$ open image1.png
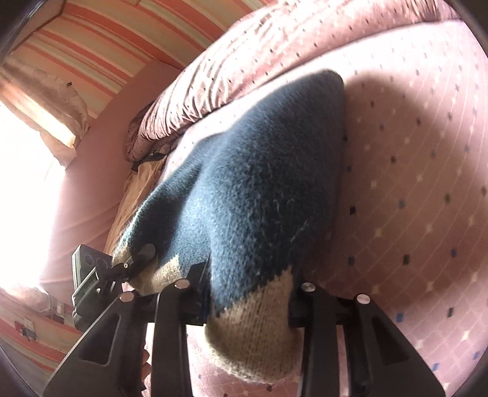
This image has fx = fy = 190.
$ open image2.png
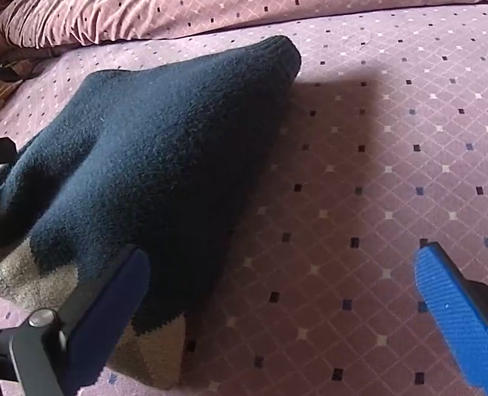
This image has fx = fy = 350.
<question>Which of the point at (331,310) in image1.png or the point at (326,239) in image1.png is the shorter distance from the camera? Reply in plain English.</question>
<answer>Looks like the point at (331,310) in image1.png.</answer>
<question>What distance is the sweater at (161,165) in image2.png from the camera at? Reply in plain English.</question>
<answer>23.6 cm or so.</answer>
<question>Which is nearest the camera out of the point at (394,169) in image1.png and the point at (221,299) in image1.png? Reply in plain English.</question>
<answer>The point at (221,299) in image1.png is closest.</answer>
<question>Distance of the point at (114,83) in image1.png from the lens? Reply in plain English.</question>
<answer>103.4 cm from the camera.</answer>
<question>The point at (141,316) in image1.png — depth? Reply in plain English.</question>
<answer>Maybe 6.5 cm.</answer>
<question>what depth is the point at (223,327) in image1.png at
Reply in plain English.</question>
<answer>About 7.2 cm from the camera.</answer>
